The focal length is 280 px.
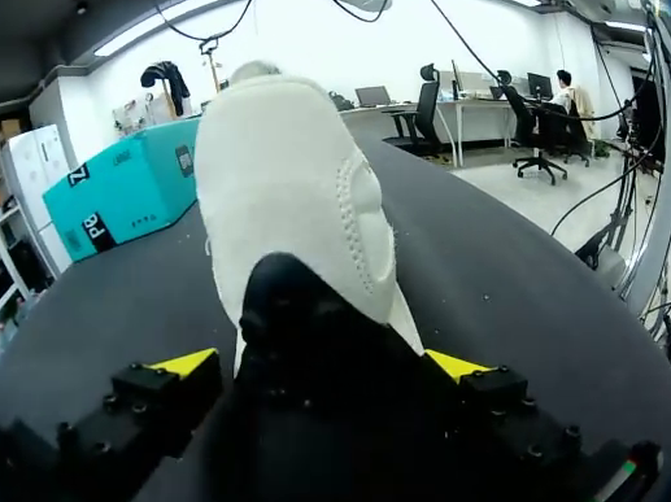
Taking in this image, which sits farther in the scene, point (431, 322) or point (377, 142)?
point (377, 142)

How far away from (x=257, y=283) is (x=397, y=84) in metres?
3.358

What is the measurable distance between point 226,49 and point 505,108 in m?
3.532

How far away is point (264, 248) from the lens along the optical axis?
3.18 inches

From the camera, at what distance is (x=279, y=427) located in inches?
3.91

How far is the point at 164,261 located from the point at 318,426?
0.254m

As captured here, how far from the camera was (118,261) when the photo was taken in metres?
0.298

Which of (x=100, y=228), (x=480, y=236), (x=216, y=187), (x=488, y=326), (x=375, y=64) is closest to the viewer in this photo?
(x=216, y=187)

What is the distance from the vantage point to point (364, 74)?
2633 mm

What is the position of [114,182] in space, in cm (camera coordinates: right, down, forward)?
(-32.9, -10.8, 30.4)

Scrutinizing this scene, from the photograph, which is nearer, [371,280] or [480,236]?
[371,280]

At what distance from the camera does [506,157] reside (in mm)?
2825

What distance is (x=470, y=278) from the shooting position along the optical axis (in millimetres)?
160

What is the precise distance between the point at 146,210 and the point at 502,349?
0.446 m

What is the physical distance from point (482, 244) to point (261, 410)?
7.24 inches

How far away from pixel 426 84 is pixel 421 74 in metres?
0.123

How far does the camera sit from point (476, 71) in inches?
103.15

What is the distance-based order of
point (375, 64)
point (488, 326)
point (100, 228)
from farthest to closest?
point (375, 64) → point (100, 228) → point (488, 326)

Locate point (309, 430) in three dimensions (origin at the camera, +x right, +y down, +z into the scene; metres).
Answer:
(-0.010, 0.075, 0.097)

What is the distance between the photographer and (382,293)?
95 mm

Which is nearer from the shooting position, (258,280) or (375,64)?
(258,280)

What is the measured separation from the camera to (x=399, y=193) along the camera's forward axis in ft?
0.970

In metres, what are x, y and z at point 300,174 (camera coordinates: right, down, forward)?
(-0.010, -0.023, 0.078)
